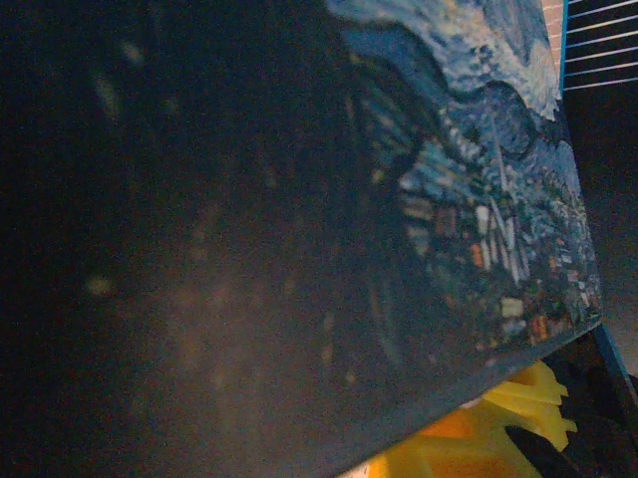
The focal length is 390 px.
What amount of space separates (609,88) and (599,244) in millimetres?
210

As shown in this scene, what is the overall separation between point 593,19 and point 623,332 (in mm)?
426

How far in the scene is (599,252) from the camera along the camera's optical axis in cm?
54.2

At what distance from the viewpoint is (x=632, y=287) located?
1.715 feet

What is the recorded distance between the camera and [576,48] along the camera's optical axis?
20.53 inches

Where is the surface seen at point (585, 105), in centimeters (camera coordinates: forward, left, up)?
(52.5, -36.5, 18.3)

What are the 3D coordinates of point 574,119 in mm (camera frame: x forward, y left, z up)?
(537, -358, 167)

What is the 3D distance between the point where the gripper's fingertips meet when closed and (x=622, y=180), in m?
0.592

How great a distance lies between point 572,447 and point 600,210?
1.781 ft

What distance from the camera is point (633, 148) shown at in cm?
49.8

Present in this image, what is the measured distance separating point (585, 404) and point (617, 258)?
527 millimetres

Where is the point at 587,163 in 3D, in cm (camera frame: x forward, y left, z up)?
(53.5, -37.4, 10.4)

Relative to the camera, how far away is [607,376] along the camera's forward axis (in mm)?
127

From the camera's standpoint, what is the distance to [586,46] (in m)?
0.513

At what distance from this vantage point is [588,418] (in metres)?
0.114

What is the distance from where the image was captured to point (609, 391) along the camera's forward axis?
0.401 feet

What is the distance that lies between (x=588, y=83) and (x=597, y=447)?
1.851 feet

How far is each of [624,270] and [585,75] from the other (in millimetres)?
271

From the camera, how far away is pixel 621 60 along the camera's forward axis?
1.616ft
